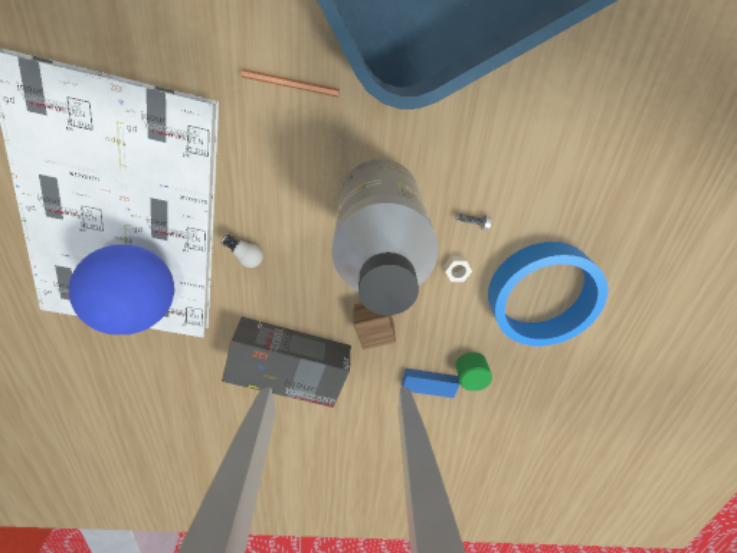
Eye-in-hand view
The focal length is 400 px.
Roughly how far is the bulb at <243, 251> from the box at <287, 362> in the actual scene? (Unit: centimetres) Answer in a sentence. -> From the bulb at <243, 251> to the box at <287, 362> it is 10.4cm.
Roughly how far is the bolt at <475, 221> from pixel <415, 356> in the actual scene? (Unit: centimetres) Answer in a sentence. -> From the bolt at <475, 221> to pixel <415, 356> it is 15.1cm.
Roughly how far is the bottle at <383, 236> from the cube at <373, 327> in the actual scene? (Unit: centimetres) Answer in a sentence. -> From the bottle at <383, 236> to the cube at <373, 327> it is 14.5cm.
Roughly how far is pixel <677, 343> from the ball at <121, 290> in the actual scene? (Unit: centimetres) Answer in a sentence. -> From pixel <677, 343> to the ball at <121, 290> it is 48.3cm.
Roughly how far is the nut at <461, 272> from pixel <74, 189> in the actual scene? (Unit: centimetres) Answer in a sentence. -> From the nut at <461, 272> to pixel <74, 189> it is 30.3cm.
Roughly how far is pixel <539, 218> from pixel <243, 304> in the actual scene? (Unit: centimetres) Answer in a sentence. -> From pixel <539, 218> to pixel <243, 304> it is 26.2cm.
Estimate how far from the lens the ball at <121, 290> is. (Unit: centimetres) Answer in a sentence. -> The depth of the ball at <121, 290> is 26.9cm.
